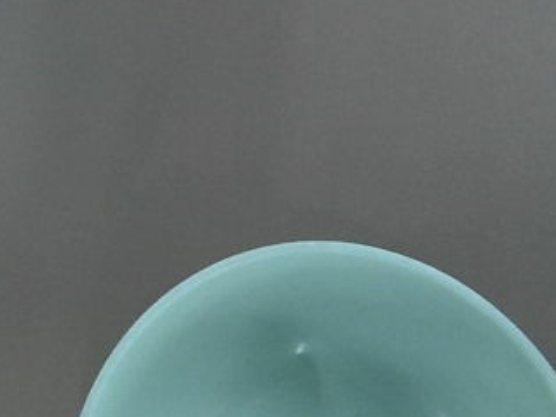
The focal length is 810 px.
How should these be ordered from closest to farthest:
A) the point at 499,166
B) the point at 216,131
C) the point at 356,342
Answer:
the point at 356,342
the point at 499,166
the point at 216,131

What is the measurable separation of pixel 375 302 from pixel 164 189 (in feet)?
0.327

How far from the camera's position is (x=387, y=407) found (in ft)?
0.843

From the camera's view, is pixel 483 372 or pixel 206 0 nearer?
pixel 483 372

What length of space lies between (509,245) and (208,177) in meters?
0.106

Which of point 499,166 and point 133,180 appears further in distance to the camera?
point 133,180

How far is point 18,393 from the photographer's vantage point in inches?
11.30

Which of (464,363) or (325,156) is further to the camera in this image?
(325,156)

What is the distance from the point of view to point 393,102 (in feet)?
0.960

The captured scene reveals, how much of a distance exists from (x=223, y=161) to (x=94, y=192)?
51mm

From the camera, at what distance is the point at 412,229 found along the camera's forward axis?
0.916 feet

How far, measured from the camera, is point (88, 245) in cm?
29.8

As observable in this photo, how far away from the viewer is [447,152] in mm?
284

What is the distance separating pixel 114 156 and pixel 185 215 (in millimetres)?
39

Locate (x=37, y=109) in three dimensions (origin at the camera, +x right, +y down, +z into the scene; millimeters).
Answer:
(-97, -40, 317)

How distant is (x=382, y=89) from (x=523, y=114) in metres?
0.048

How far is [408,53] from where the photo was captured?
297 mm

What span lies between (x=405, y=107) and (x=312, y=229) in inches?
2.16

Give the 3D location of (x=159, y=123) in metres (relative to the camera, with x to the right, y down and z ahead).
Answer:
(-0.046, -0.033, 0.306)

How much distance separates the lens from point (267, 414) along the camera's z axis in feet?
0.857

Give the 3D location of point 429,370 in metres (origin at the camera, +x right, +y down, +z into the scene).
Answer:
(0.044, 0.047, 0.245)

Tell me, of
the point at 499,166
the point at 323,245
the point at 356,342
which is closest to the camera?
the point at 323,245

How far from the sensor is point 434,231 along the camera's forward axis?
278 millimetres
